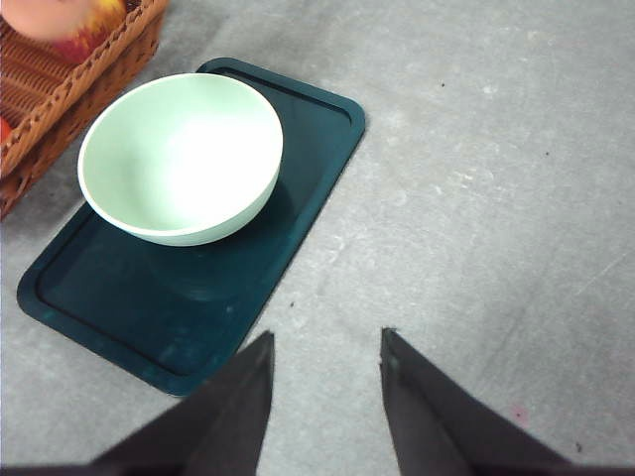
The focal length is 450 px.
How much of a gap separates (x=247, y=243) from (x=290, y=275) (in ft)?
0.133

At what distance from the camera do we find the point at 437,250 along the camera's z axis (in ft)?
1.079

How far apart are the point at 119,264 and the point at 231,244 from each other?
0.266ft

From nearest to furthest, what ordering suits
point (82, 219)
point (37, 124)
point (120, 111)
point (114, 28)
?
point (37, 124)
point (120, 111)
point (82, 219)
point (114, 28)

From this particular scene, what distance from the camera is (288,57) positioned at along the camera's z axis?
422 millimetres

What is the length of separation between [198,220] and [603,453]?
0.303m

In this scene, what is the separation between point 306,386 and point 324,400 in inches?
0.58

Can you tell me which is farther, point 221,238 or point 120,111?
point 120,111

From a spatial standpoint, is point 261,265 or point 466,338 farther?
point 261,265

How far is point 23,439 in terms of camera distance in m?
0.275

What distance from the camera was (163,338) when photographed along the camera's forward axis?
300 millimetres

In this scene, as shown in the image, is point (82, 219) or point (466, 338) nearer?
point (466, 338)

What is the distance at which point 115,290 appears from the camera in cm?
31.7

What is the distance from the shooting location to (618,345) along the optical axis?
0.295 m

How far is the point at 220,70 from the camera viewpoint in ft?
1.348

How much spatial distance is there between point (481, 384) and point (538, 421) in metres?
0.038

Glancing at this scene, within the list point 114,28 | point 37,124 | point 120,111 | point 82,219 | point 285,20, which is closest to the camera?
point 37,124

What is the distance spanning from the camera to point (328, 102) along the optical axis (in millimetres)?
385

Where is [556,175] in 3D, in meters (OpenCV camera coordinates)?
(0.181, -0.049, 0.356)

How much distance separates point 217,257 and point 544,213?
0.807ft

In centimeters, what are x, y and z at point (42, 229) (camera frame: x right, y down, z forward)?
(-21.6, -0.5, 34.4)

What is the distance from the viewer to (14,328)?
0.308 meters

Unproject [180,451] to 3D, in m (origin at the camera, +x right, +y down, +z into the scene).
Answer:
(-0.023, 0.033, 0.070)
